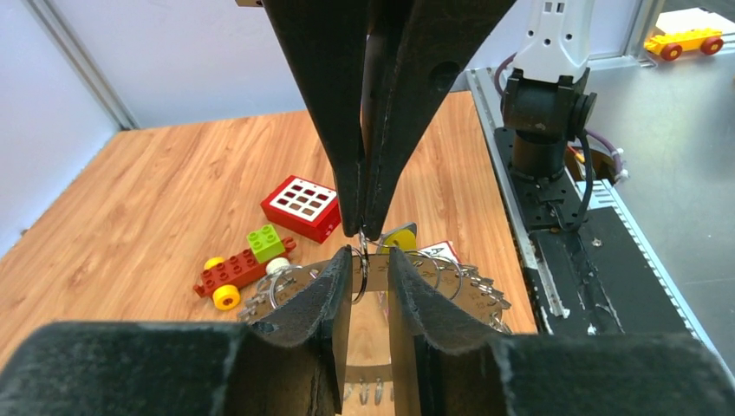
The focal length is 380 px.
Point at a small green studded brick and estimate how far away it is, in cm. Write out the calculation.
Location: (266, 246)
Opposite edges: (258, 230), (272, 257)
Span in the image = √((272 - 258)² + (257 - 230)²) = 30 px
Real span ≈ 3.5 cm
Distance = focal length × real span / span in the image = 380 × 3.5 / 30 = 44.3 cm
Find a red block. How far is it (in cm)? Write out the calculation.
Location: (299, 207)
Opposite edges: (292, 230), (313, 182)
Span in the image = √((313 - 292)² + (230 - 182)²) = 52 px
Real span ≈ 6.9 cm
Distance = focal length × real span / span in the image = 380 × 6.9 / 52 = 50.4 cm
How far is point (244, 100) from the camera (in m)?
0.77
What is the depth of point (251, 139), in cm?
66.3
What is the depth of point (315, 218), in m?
0.45
